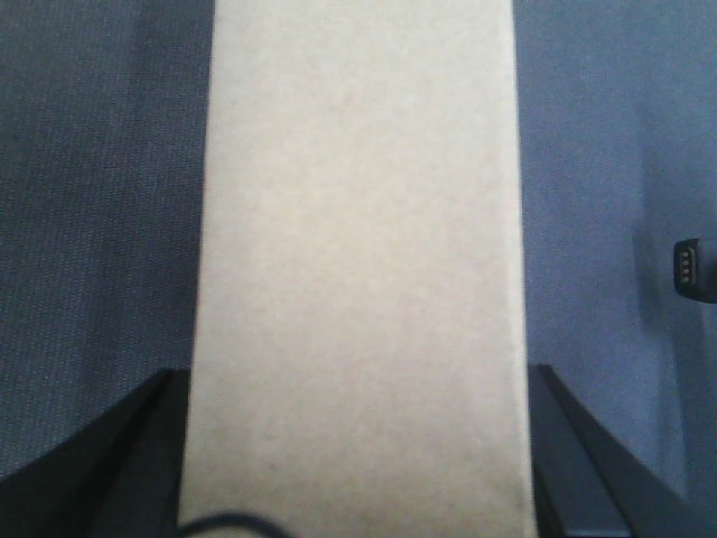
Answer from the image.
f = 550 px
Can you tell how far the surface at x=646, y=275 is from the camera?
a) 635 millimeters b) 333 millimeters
b) 333 millimeters
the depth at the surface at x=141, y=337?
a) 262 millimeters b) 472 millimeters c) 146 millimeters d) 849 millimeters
a) 262 millimeters
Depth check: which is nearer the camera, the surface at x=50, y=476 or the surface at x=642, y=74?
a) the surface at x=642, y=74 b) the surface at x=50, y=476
b) the surface at x=50, y=476
